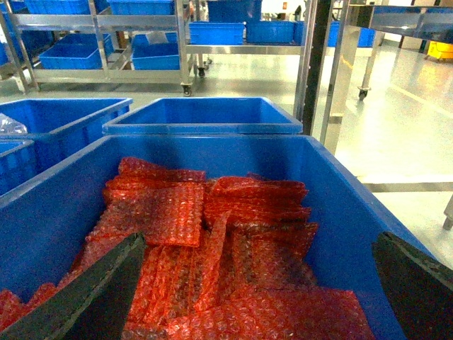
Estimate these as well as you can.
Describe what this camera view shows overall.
A deep plastic bin sits in the foreground, loaded with reddish, bubbly-textured packets, with dark gripper fingers reaching in from both sides. More bins and a metal rack holding plastic containers stand behind it. The floor on the right is pale and shiny.
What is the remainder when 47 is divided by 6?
5
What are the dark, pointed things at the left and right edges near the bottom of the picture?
Gripper fingers
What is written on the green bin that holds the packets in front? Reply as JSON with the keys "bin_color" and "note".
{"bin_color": "blue", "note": "The bin in front is blue, not green, and no writing can be made out on it."}
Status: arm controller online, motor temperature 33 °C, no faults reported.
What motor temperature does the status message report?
33 °C
Find: distance between gripper tips and the red bubble-wrap bags at [212, 240]. Round it.
24 cm.
